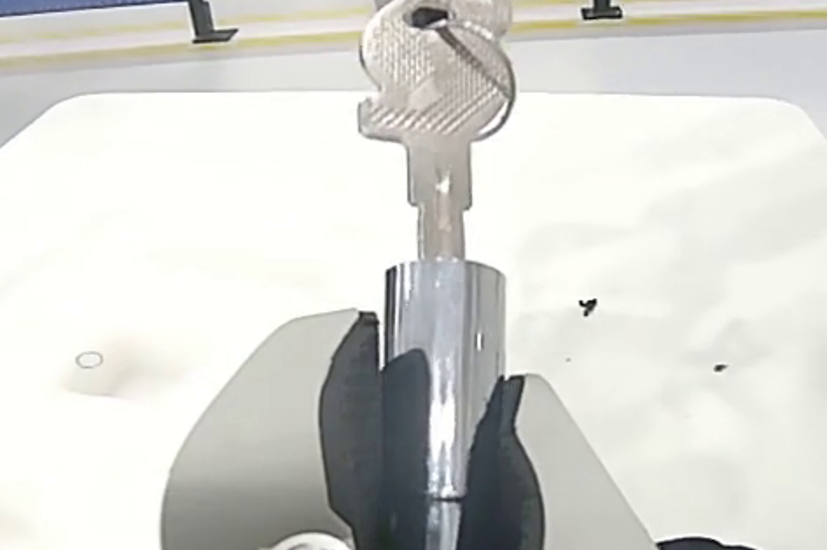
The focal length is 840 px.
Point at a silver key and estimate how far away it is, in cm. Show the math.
Position in the image: (432, 56)
Endpoints: (359, 121), (504, 121)
Size in pixels = 504 − 359 = 145 px
Actual size ≈ 2.2 cm
Distance from the camera = focal length × actual size ÷ size in pixels = 840 × 2.2 ÷ 145 = 12.7 cm
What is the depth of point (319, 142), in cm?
59.4
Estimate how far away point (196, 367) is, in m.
0.336
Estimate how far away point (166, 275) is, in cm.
39.4
